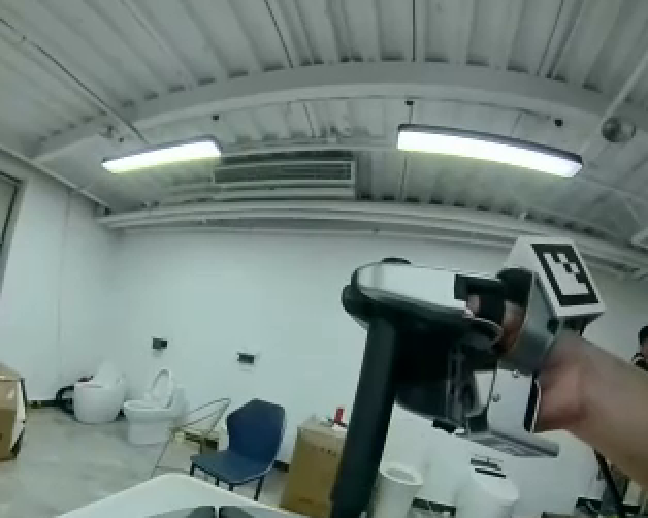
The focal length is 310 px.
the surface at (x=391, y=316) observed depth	24.9 centimeters
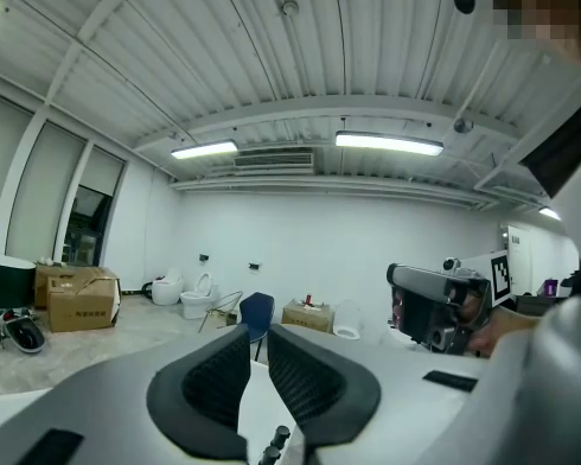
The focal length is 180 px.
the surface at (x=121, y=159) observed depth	233.9 centimeters
